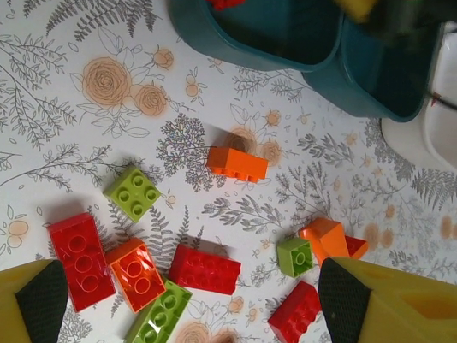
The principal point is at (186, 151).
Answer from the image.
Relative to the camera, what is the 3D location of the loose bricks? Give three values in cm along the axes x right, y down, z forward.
(1.7, 10.5, 29.8)
